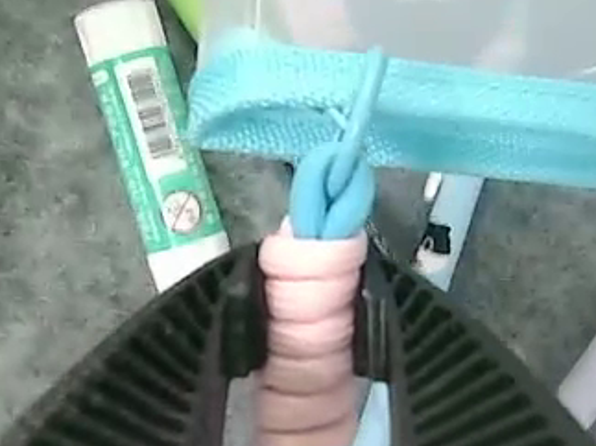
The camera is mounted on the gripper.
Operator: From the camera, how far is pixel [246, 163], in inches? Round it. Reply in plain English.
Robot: Roughly 9 inches from the viewpoint.
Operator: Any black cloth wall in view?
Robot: No.
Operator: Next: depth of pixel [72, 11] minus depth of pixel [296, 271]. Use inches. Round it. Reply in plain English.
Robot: Pixel [72, 11] is 4 inches farther back.
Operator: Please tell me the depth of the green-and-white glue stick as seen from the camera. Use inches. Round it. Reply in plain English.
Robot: The camera is 8 inches from the green-and-white glue stick.
